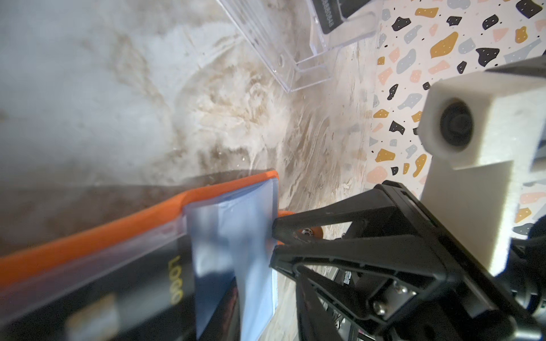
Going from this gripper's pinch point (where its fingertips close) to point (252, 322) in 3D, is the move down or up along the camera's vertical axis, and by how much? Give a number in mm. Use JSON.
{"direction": "down", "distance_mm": 31}

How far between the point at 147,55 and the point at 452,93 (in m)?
0.118

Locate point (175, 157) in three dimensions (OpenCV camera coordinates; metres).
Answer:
(-0.036, -0.008, 0.074)

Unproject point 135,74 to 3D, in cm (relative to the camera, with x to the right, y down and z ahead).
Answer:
(-4.2, -3.1, 6.0)

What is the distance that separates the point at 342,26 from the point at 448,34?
2.063 ft

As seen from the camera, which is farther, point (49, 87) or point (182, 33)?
point (182, 33)

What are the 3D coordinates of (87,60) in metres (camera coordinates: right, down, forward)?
(-0.048, -0.029, 0.051)

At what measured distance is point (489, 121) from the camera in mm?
70

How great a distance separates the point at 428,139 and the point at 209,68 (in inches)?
4.26

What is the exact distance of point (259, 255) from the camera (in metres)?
0.118

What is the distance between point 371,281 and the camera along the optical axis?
0.115 m

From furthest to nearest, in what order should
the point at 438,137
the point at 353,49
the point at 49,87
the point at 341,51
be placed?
the point at 353,49
the point at 341,51
the point at 438,137
the point at 49,87

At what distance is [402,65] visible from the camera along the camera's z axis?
21.86 inches

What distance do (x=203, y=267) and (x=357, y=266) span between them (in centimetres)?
7.7

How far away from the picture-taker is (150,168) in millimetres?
67

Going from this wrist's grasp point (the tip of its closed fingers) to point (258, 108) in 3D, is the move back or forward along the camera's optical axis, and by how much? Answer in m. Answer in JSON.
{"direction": "forward", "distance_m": 0.019}

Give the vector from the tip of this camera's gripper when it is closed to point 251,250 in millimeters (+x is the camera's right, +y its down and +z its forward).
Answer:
(-9, -13, 16)

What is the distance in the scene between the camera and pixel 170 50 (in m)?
0.068

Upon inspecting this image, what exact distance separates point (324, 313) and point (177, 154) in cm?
7.8

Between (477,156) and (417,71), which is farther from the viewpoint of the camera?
(417,71)

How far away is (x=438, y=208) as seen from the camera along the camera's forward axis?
118 mm

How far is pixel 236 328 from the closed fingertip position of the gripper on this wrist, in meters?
0.022

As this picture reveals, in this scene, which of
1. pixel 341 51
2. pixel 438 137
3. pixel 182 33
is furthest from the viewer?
pixel 341 51

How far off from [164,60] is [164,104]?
14 mm

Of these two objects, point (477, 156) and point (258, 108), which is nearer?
point (477, 156)

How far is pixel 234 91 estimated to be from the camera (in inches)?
3.76

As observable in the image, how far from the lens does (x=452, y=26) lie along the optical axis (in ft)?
1.626
